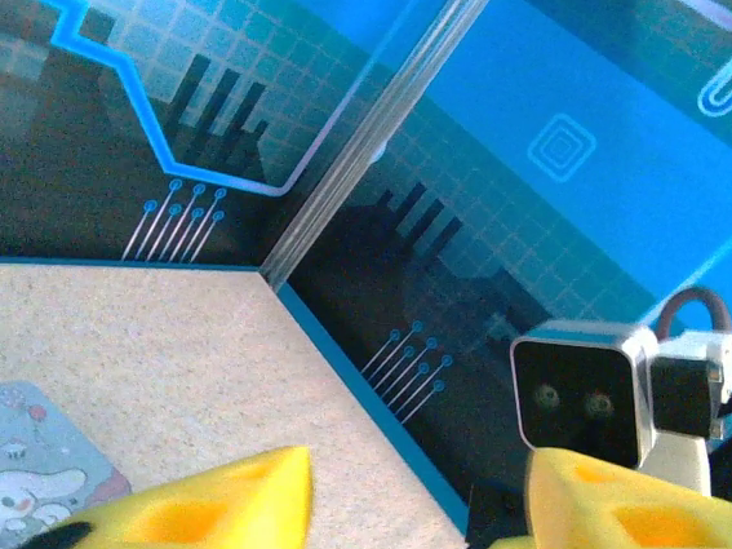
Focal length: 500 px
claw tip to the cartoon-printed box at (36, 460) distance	37.8 cm
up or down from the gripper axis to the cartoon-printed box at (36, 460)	down
